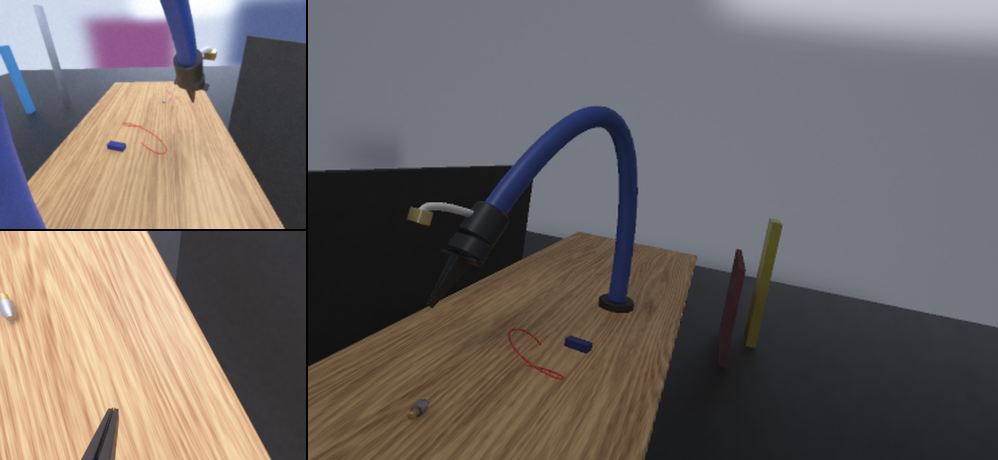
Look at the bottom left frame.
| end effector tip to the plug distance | 20.2 cm |
